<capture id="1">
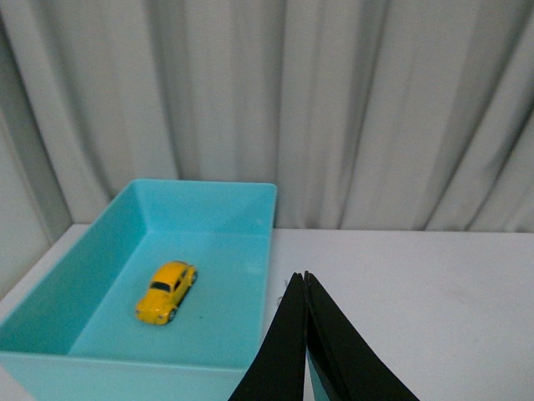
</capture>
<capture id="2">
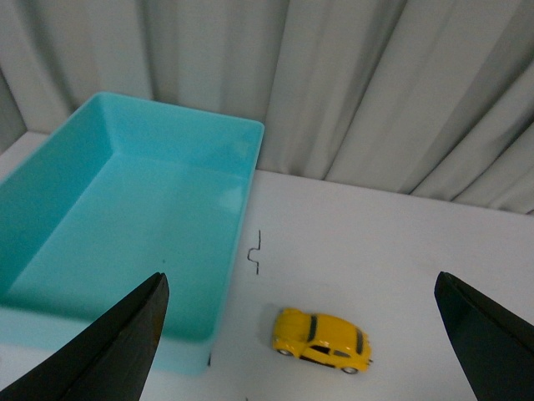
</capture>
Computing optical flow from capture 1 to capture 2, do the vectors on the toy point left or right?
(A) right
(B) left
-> (A) right
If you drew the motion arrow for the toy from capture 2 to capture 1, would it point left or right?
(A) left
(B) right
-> (A) left
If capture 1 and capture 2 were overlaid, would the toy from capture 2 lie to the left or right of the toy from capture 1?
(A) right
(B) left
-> (A) right
